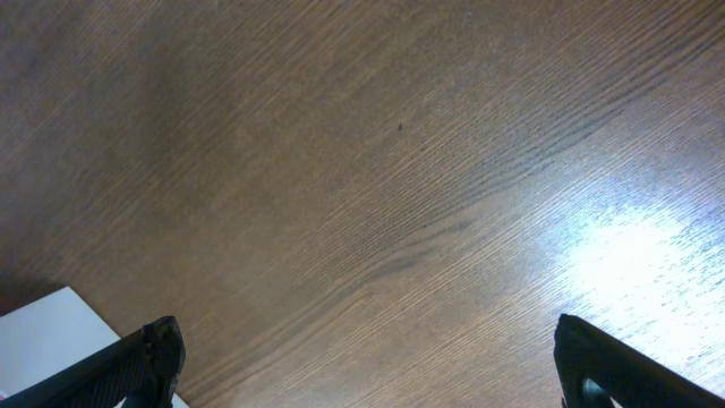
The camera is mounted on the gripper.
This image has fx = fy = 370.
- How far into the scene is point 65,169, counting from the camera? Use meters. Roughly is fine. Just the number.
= 0.30
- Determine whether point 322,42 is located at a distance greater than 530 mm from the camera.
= No
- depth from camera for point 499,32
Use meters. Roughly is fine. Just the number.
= 0.26
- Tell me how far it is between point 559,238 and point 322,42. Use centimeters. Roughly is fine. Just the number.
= 23
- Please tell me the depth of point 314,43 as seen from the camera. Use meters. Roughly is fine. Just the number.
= 0.27
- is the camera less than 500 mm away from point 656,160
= Yes
